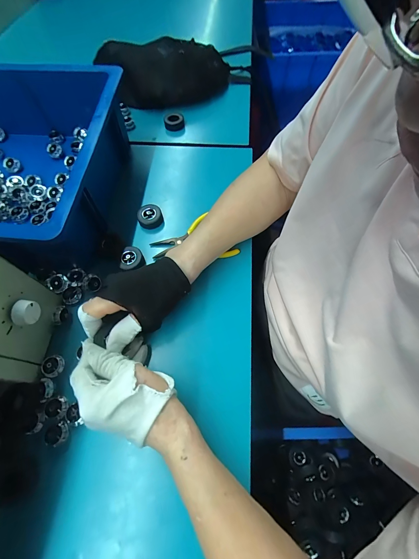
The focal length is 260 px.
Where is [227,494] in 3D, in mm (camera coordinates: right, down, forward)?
(15, 176, 214)

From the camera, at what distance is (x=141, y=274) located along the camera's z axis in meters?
0.301

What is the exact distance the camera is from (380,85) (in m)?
0.194

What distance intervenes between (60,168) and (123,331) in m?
0.351

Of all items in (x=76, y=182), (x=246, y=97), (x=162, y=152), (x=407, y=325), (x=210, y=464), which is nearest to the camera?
(x=407, y=325)

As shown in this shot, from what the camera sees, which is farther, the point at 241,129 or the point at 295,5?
the point at 295,5

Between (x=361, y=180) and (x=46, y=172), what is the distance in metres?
0.499

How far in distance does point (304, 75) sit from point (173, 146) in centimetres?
85.6

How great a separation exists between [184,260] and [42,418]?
0.228 metres

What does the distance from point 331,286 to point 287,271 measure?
0.074 meters

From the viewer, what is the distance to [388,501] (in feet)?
1.382

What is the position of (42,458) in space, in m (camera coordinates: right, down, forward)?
(-0.173, 0.185, 0.270)

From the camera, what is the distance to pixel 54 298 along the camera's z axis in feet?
1.122

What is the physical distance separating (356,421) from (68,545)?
0.335 m

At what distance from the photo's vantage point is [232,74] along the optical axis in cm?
56.8

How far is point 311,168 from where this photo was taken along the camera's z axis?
28.2 centimetres

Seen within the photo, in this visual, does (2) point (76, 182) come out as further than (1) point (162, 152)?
No

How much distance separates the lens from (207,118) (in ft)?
1.734

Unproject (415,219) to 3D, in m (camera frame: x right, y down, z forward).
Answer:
(0.150, -0.044, 0.190)

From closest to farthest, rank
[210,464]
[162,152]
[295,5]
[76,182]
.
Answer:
[210,464] < [76,182] < [162,152] < [295,5]

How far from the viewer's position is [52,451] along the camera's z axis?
276 mm

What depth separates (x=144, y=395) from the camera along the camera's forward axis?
23.2 cm

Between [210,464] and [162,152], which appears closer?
[210,464]
